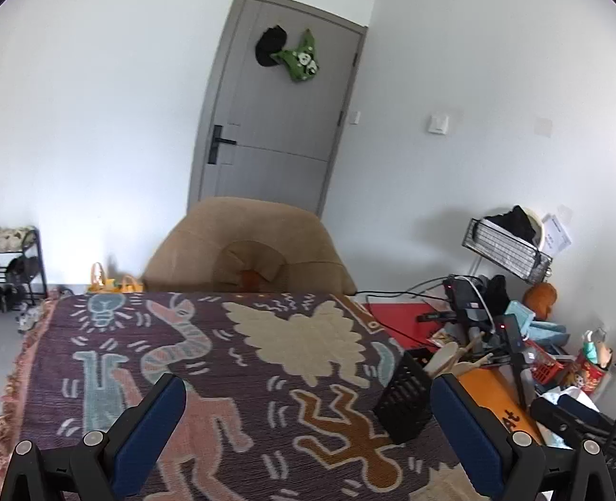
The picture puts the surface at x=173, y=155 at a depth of 1.50 metres.
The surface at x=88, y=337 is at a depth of 0.37 metres.
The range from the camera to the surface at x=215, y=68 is 1.37 metres.
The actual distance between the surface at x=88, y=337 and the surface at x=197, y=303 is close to 0.24 metres.
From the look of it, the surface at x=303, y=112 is 1.68 metres from the camera.
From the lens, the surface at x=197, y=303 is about 0.56 metres away.
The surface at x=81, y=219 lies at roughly 1.37 metres from the camera.
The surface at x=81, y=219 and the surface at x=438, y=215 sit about 1.90 metres from each other.
